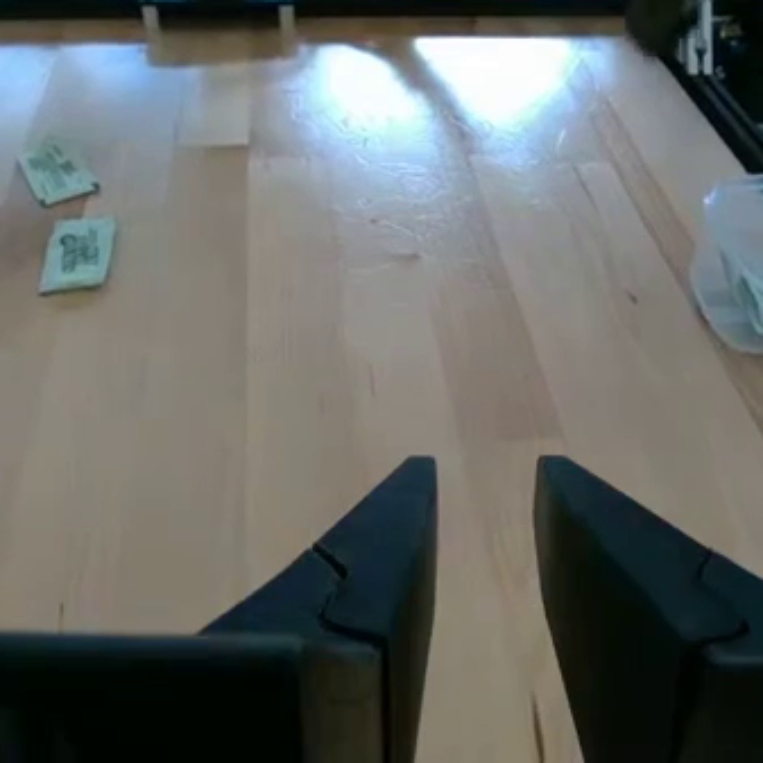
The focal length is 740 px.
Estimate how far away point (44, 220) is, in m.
0.415
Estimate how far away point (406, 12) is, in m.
0.618
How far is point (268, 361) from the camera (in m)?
0.354
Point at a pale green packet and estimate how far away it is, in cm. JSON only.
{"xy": [80, 245], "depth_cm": 40.0}
